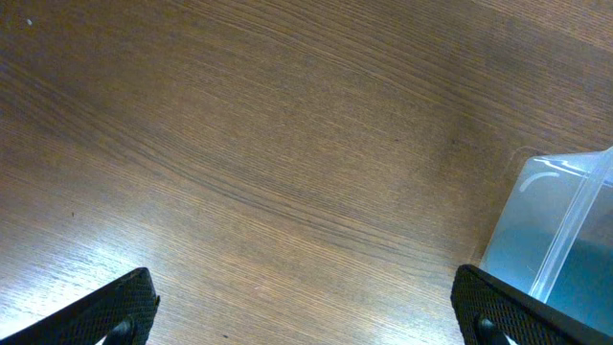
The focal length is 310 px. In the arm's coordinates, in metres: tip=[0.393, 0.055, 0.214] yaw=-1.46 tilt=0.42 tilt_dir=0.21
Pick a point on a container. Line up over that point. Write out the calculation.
Container: at (548, 255)
Going straight down, the gripper lands at: (314, 197)
Error right in the image ~ 0.163 m
Error up in the image ~ -0.025 m
Image right, in the arm's axes = (cos(yaw), sin(yaw)) = (cos(-1.46), sin(-1.46)) = (0.111, -0.994)
Image up, in the arm's axes = (-sin(yaw), cos(yaw)) = (0.994, 0.111)
Move = error right * image right + error up * image up = 0.163 * (0.111, -0.994) + (-0.025) * (0.994, 0.111) = (-0.007, -0.165) m
New position = tip + move = (0.393, 0.055) + (-0.007, -0.165) = (0.386, -0.110) m
Distance to move = sqrt((-0.007)**2 + (-0.165)**2) = 0.165 m
Lined up before moving (within 0.02 m)? 0.165 >= 0.02, so no
